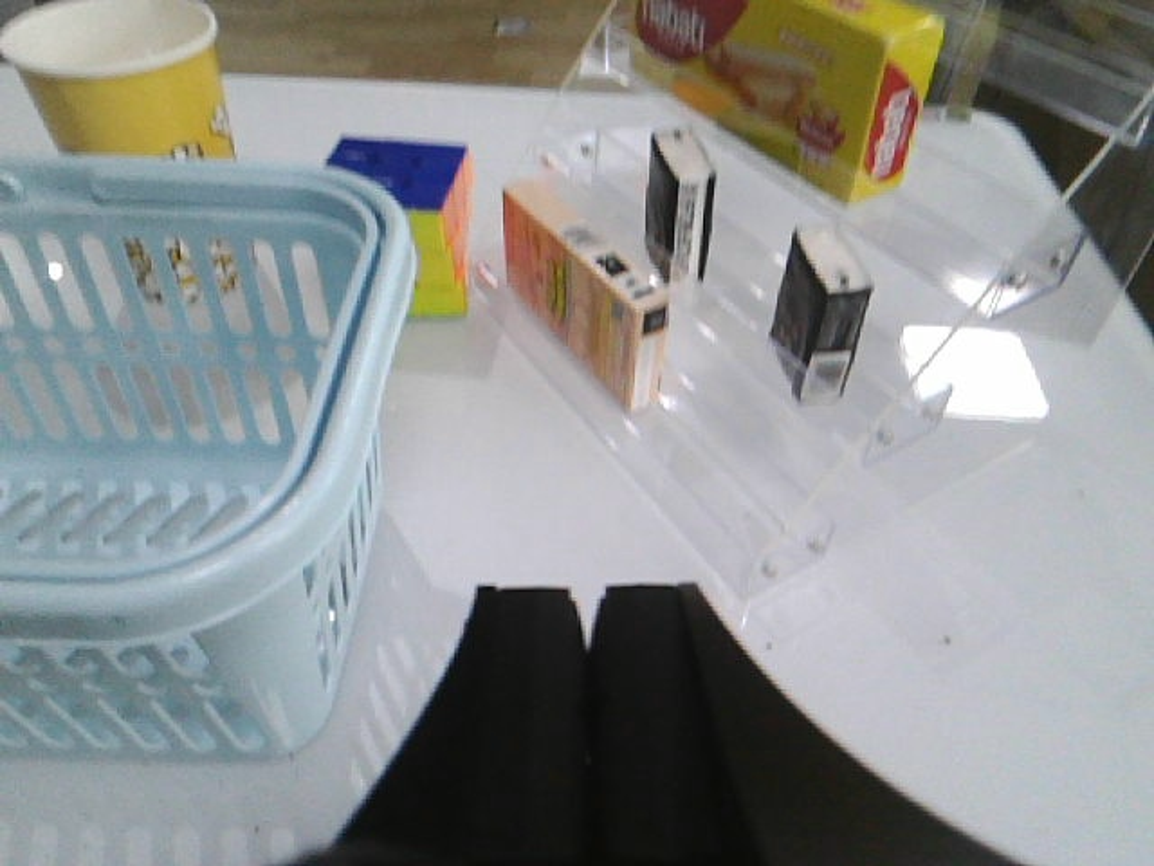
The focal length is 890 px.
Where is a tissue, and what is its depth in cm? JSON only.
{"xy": [821, 313], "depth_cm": 40.4}
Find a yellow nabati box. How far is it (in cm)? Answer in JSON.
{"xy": [812, 74], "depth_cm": 43.4}
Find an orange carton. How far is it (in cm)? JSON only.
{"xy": [586, 291], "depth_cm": 52.2}
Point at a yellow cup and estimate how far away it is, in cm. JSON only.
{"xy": [132, 74], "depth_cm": 48.6}
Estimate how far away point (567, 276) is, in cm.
53.8
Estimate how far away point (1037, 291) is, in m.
0.403
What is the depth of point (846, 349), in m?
0.420
